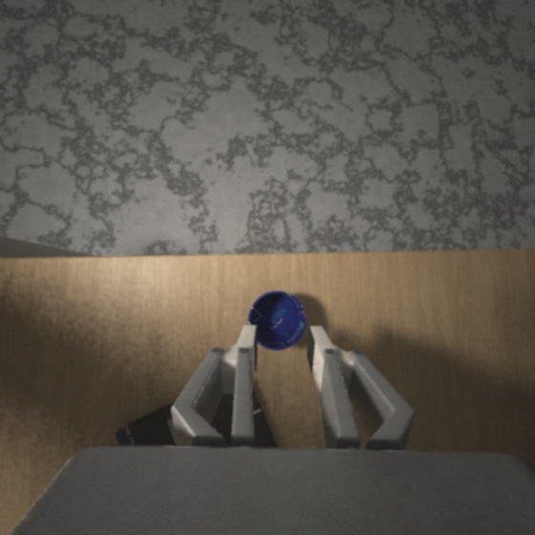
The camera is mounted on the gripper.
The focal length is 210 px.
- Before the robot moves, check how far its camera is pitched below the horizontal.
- 83 deg
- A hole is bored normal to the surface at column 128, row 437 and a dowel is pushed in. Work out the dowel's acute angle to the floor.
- 90 deg
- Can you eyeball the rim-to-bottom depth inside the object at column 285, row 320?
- 3.0 centimetres
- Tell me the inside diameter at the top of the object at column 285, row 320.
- 5.4 centimetres
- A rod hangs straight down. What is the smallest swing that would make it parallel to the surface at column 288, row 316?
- 90 deg
